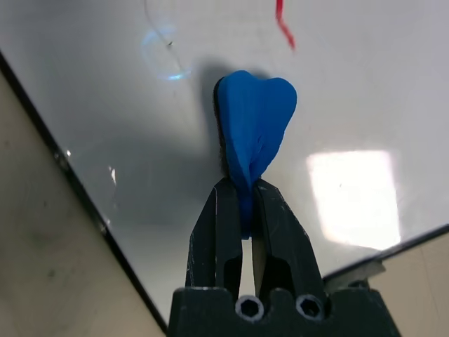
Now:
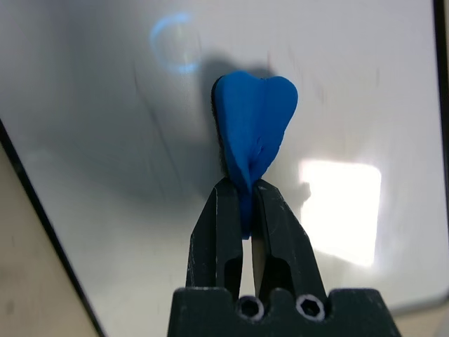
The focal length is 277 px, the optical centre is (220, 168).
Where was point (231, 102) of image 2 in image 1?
moved
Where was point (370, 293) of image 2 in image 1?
on the gripper
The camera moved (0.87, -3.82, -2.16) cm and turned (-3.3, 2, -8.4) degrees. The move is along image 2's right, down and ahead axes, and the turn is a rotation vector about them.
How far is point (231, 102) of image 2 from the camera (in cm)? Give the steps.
Same point in image 1: it moved, so can't triangulate
Estimated depth ≈ 11.5 cm
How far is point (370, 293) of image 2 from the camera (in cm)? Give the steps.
Same point in image 1: it moves with the camera, so can't triangulate
Estimated depth ≈ 6.4 cm
